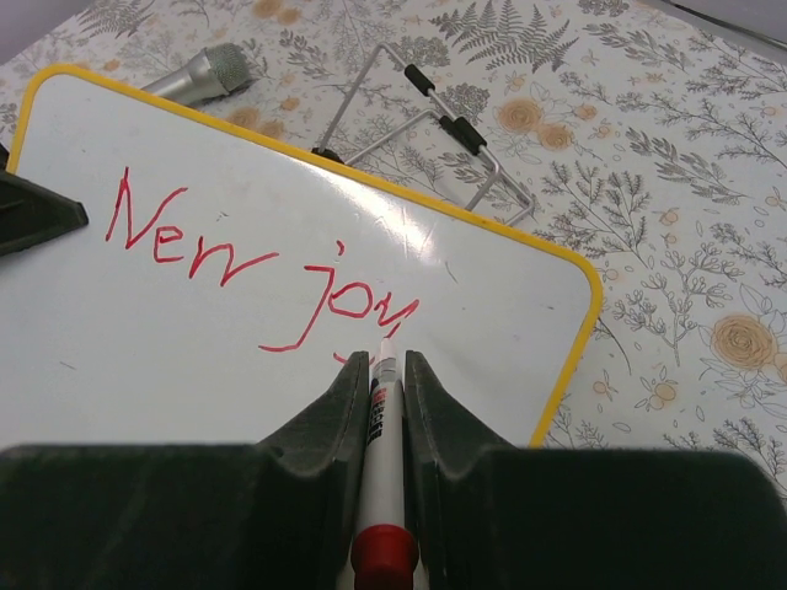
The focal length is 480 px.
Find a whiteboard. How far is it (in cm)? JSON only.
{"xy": [129, 347], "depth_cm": 28.3}
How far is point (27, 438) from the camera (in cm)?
29.4
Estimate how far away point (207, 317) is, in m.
0.28
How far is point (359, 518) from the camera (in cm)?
8.0
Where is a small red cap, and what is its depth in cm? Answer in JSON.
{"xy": [384, 556], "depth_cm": 7.0}
